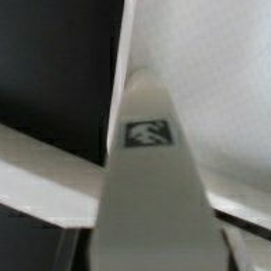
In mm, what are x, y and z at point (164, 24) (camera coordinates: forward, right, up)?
(170, 22, 48)

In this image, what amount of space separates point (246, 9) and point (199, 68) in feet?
0.14

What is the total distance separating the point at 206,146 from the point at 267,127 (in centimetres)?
5.2

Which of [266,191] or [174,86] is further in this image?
[266,191]

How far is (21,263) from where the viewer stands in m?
0.22

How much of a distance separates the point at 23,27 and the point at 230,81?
0.17m

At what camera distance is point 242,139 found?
19.4 cm

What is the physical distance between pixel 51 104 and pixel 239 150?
0.530 ft

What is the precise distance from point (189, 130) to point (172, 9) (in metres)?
0.06

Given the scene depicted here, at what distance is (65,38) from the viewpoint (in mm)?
171

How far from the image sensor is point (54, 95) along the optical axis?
0.593 feet

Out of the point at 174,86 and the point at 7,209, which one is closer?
the point at 174,86

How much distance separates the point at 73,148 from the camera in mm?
192

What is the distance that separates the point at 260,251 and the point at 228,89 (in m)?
0.09

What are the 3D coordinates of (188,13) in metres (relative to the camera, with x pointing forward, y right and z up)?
(0.169, 0.040, 0.052)

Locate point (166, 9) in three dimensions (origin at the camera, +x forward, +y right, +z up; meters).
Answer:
(0.168, 0.023, 0.054)

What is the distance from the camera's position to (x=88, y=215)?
170 mm

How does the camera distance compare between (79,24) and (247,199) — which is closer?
(79,24)

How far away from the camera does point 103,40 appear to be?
0.565ft

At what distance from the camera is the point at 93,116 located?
18.6cm

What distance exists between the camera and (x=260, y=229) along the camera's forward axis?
0.697 ft
